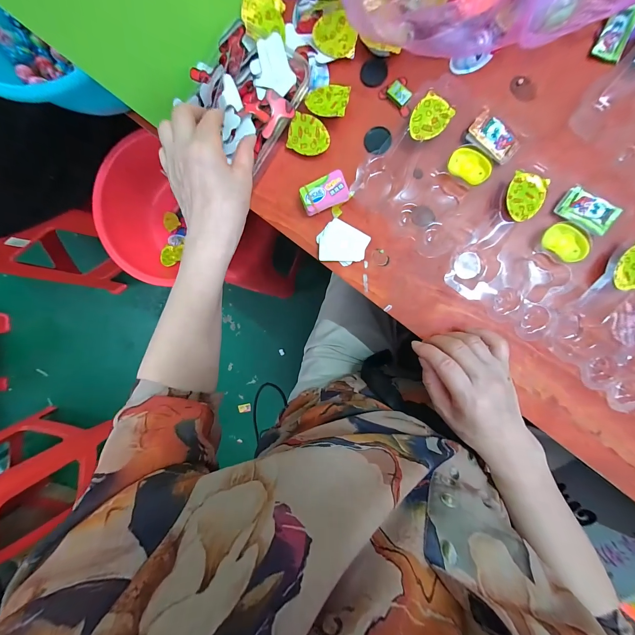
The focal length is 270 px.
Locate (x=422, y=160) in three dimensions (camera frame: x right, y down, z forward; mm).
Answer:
(125, -187, 324)

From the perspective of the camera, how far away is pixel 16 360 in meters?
1.216

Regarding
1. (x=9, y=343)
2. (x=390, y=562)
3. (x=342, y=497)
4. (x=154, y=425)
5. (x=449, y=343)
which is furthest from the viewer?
(x=9, y=343)

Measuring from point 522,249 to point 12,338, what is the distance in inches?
71.56

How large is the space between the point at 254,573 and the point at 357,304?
41.2 cm

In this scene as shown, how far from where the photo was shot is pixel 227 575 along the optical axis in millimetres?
148

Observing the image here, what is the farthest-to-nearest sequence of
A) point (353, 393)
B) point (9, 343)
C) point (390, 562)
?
point (9, 343)
point (353, 393)
point (390, 562)

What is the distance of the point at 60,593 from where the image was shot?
12.5cm

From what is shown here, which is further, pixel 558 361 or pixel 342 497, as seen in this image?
pixel 558 361

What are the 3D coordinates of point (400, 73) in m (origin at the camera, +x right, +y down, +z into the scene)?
(0.098, -0.287, 0.321)

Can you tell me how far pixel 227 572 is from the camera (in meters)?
0.148

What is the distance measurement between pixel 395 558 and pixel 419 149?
0.385m

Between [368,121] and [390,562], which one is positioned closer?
[390,562]

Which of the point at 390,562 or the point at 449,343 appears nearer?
the point at 390,562

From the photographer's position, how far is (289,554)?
0.519ft

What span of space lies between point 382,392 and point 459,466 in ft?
0.401

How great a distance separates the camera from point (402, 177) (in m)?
0.330

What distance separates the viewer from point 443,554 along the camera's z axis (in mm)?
187

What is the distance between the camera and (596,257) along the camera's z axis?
297mm

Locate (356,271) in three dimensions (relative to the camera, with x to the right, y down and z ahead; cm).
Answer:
(4.9, -5.8, 34.7)

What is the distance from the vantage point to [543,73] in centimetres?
30.0

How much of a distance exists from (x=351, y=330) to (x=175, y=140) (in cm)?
37.2

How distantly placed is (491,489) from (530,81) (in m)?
0.448
